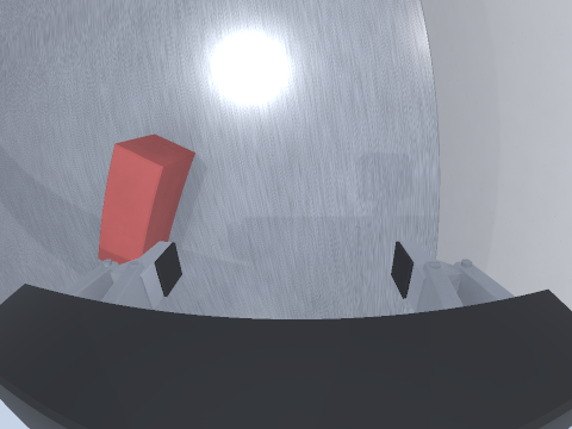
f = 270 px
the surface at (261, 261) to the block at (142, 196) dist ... 121 millimetres
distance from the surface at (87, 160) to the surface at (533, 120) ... 605 millimetres
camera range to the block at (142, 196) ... 166 millimetres
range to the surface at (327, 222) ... 228 millimetres
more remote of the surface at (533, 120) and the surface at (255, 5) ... the surface at (533, 120)
